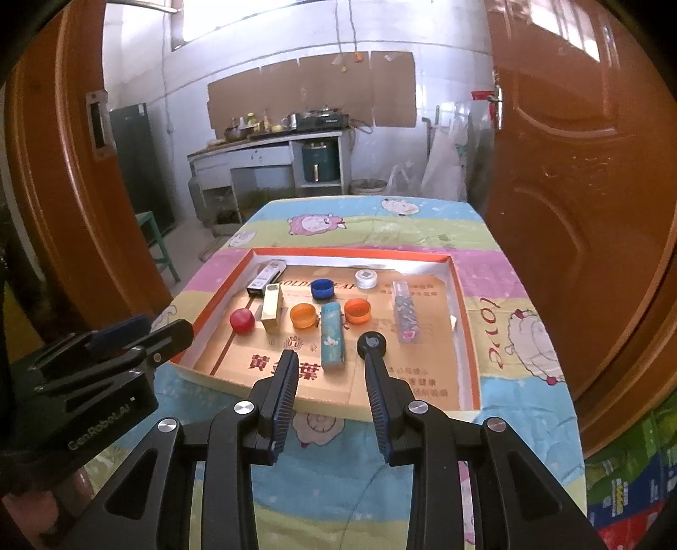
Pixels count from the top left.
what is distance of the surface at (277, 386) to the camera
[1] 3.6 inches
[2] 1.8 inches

[1]

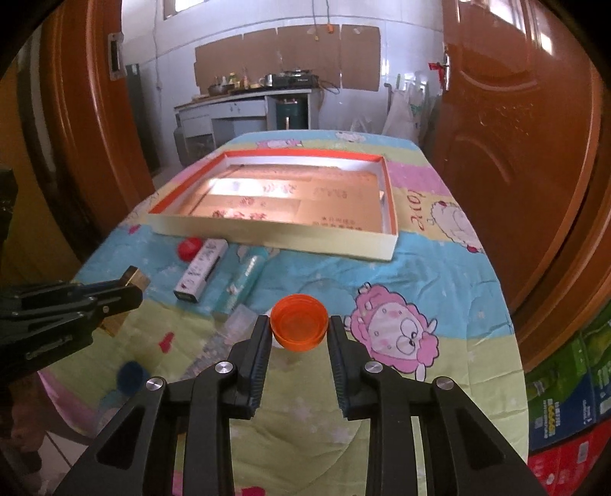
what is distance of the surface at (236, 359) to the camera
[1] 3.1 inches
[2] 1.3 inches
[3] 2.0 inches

[1]

